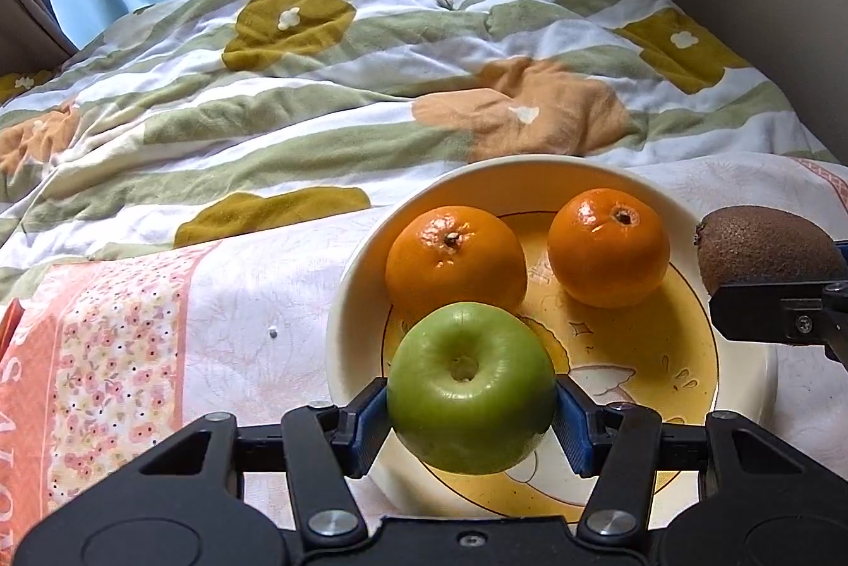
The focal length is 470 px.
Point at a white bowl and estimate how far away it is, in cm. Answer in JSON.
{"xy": [656, 350], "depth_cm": 21.7}
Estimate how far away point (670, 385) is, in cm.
20.7
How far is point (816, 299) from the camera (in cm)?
10.1
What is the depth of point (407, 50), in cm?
64.7
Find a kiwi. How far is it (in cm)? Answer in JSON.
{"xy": [744, 245], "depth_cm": 13.3}
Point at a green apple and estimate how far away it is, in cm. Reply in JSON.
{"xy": [471, 376], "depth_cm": 12.8}
